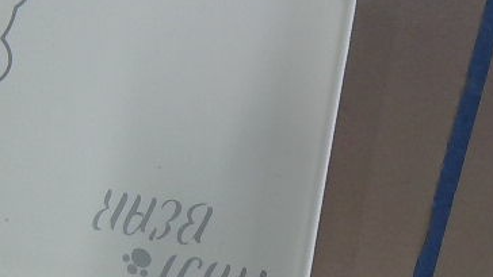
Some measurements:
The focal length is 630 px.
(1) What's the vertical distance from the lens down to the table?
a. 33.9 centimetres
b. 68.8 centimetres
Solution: a
